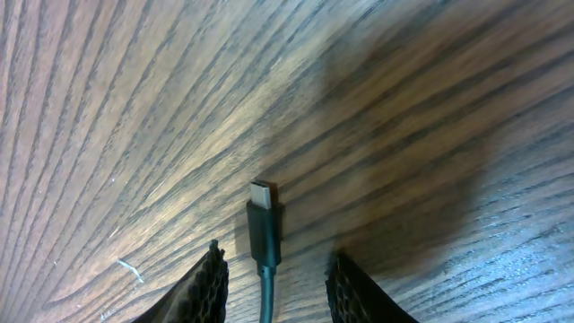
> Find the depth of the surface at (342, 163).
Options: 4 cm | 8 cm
8 cm
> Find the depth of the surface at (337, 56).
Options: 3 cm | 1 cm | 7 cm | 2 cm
7 cm
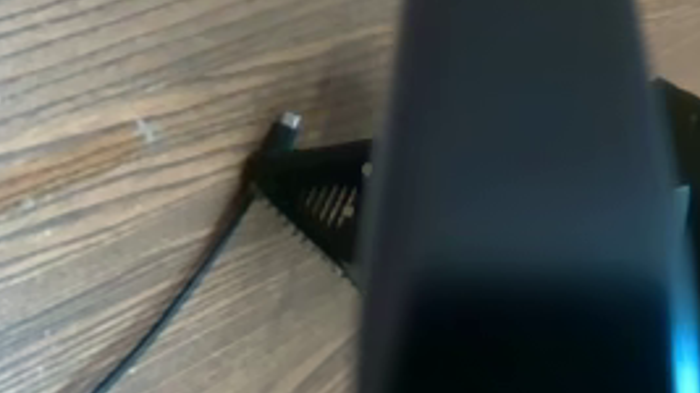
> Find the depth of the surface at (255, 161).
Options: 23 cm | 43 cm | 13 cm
43 cm
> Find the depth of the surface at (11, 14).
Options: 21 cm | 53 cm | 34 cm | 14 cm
34 cm
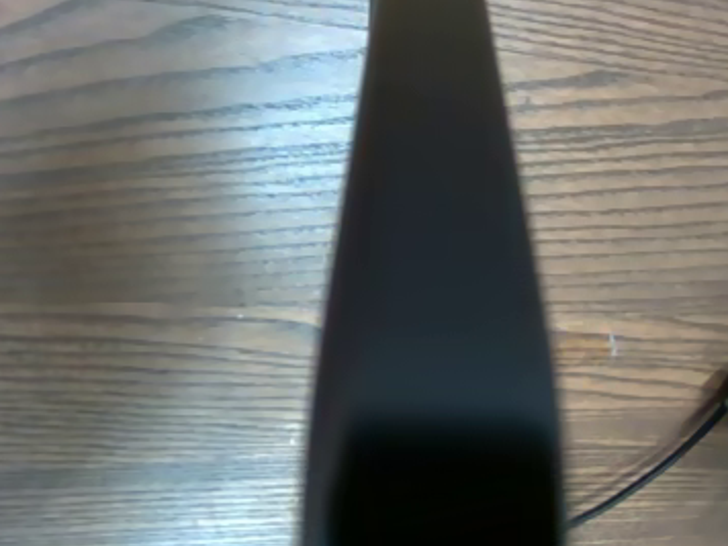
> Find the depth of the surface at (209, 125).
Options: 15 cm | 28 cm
28 cm
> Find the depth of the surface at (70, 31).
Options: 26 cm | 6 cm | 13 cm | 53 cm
26 cm
